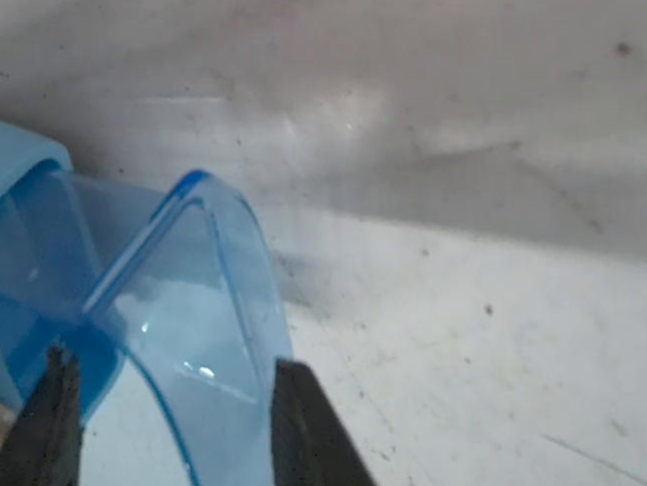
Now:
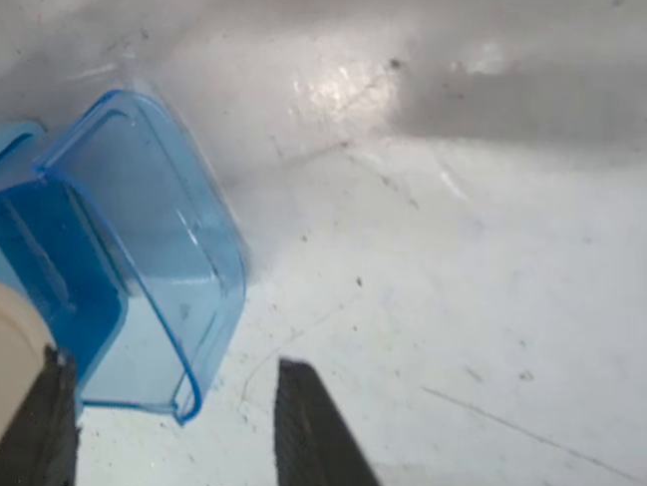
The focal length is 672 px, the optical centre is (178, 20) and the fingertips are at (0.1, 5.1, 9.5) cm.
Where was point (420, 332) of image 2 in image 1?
[557, 374]
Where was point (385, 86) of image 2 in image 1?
[599, 76]
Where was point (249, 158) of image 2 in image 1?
[371, 150]
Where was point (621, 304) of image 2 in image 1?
out of view
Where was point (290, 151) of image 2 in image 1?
[433, 146]
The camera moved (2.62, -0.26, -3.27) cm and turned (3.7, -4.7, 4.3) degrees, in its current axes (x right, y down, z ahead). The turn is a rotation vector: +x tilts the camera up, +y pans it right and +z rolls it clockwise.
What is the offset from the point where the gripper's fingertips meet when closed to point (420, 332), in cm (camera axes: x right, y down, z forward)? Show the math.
Same point in image 1: (557, 374)
Lens distortion: small
With the camera's turn undone = (557, 374) rotated by (-3.7, 4.7, -4.3) degrees = (680, 418)
Parallax in x = 680 - 420 = 260 px
Pixels from centre = 680 - 178 = 502 px
Depth = (focal length * move right - pixels from centre * move ahead) / parallax = (672 * 2.62 - 502 * (-3.27)) / 260 = (1760.64 - (-1641.54)) / 260 = 3402.18 / 260 = 13.1 cm
Right of the camera: about 4.7 cm
Down from the camera: about 5.7 cm
Offset = (right, down, depth) - fingertips = (4.7, 5.7, 13.1) - (0.1, 5.1, 9.5) = (4.6, 0.6, 3.6) cm
Is that point where the fingertips would close? no
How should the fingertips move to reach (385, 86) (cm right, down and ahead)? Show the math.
Same point in image 1: (599, 76)
Lens distortion: small
With the camera's turn undone = (599, 76) rotated by (-3.7, 4.7, -4.3) degrees = (688, 88)
Parallax in x = 688 - 385 = 303 px
Pixels from centre = 688 - 178 = 510 px
Depth = (focal length * move right - pixels from centre * move ahead) / parallax = (672 * 2.62 - 510 * (-3.27)) / 303 = (1760.64 - (-1667.7)) / 303 = 3428.34 / 303 = 11.3 cm
Right of the camera = (x - centre x) * depth / focal length = (385 - 178) * 11.3 / 672 = 3.5 cm
Down from the camera = (y - centre y) * depth / focal length = (86 - 20) * 11.3 / 672 = 1.1 cm
Offset = (right, down, depth) - fingertips = (3.5, 1.1, 11.3) - (0.1, 5.1, 9.5) = (3.4, -4.0, 1.8) cm
Is that point where the fingertips would close? no
